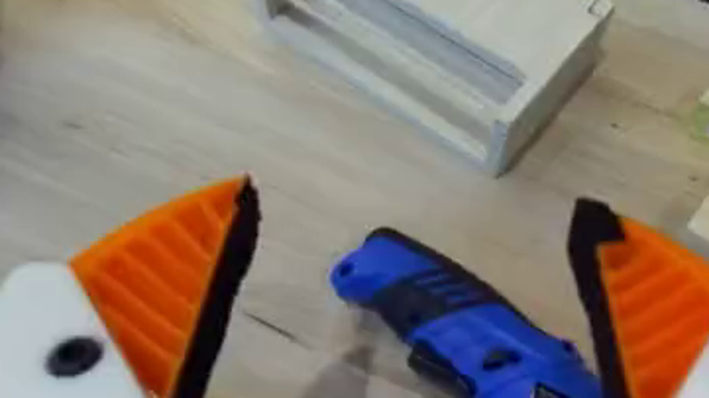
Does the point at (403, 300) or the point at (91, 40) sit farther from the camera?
point at (91, 40)

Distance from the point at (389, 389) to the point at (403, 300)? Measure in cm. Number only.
4.8

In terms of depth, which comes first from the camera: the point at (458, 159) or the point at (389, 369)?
point at (389, 369)

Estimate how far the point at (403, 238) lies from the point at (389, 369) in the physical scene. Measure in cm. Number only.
6.5

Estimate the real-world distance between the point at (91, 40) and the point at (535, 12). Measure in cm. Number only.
27.7

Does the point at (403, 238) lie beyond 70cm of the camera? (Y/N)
N

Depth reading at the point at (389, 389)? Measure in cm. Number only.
35.4

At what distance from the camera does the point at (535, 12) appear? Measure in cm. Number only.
39.3

